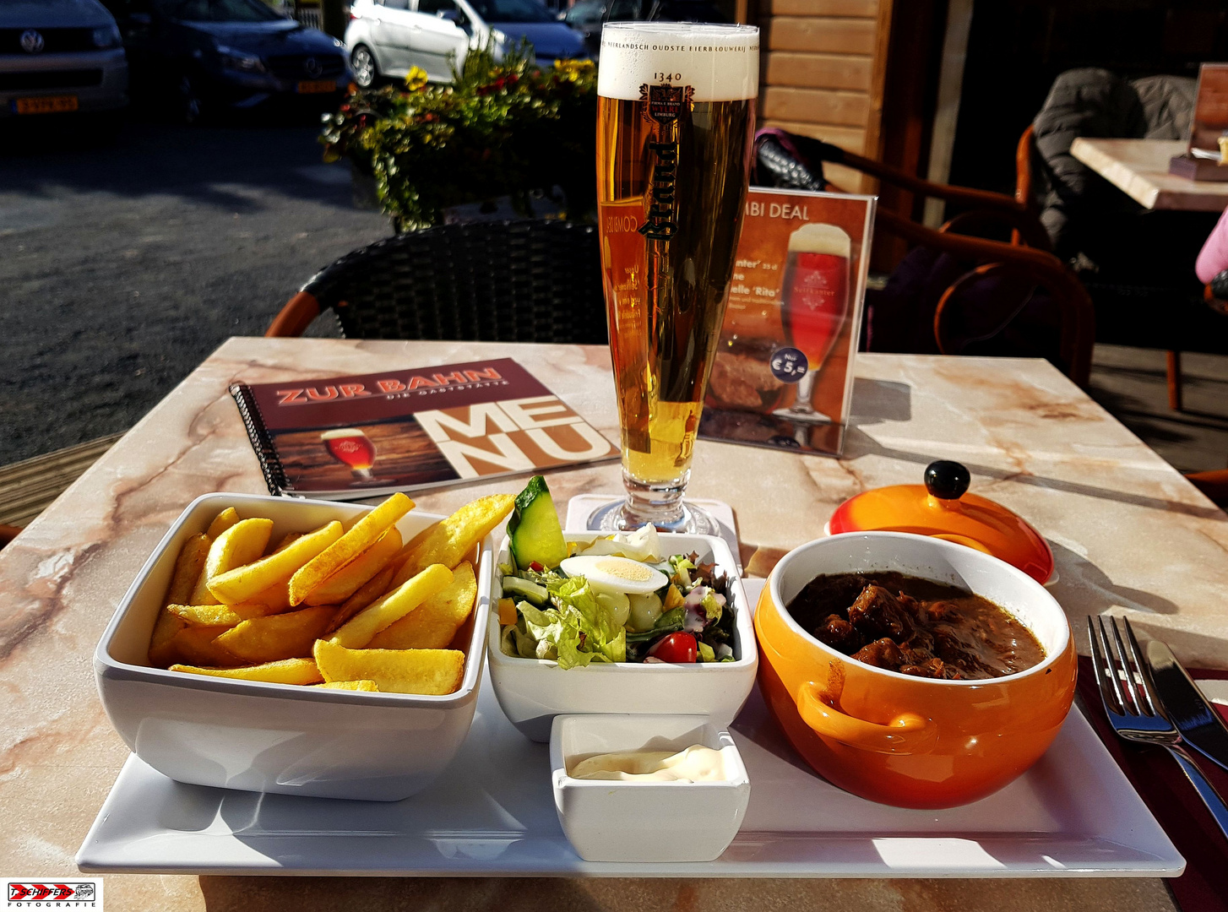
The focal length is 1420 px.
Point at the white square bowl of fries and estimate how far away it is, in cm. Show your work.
Pixel: (303, 644)
Edges: (97, 681), (487, 608)
Size in pixels = sqrt((487 - 97)^2 + (681 - 608)^2) = 397 px
Real size ≈ 14.3 cm
Depth = focal length * real size / size in pixels = 1420 * 14.3 / 397 = 51.1 cm
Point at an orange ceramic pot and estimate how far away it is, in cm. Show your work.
Pixel: (908, 708)
Edges: (757, 637), (1060, 723)
Size in pixels = sqrt((1060 - 757)^2 + (723 - 637)^2) = 315 px
Real size ≈ 11.1 cm
Depth = focal length * real size / size in pixels = 1420 * 11.1 / 315 = 50.0 cm
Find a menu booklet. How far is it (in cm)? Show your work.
Pixel: (410, 429)
Edges: (248, 432), (616, 447)
Size in pixels = sqrt((616 - 248)^2 + (447 - 432)^2) = 368 px
Real size ≈ 21.3 cm
Depth = focal length * real size / size in pixels = 1420 * 21.3 / 368 = 82.2 cm
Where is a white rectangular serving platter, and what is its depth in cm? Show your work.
Pixel: (524, 822)
Edges: (86, 838), (1152, 822)
Size in pixels = sqrt((1152 - 86)^2 + (838 - 822)^2) = 1066 px
Real size ≈ 37.2 cm
Depth = focal length * real size / size in pixels = 1420 * 37.2 / 1066 = 49.6 cm
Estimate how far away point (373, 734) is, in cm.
47.1
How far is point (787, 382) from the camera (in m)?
0.835
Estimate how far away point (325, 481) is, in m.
0.742
